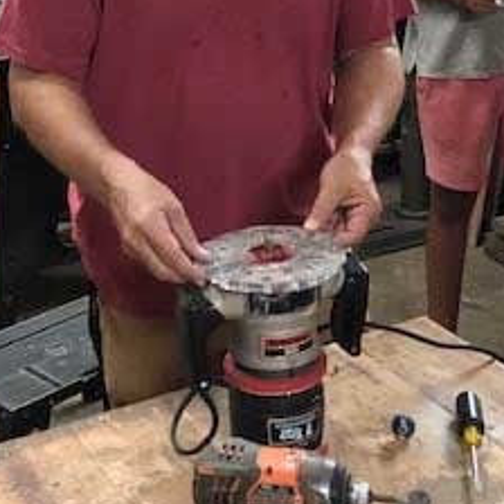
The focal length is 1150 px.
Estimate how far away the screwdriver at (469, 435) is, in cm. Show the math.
Edges: (471, 390), (471, 492)
True size across the line of sight: about 11.0 cm
Size in the image = 492 - 390 = 102 px
Depth = focal length * true size / size in the image = 1150 * 11.0 / 102 = 124.0 cm
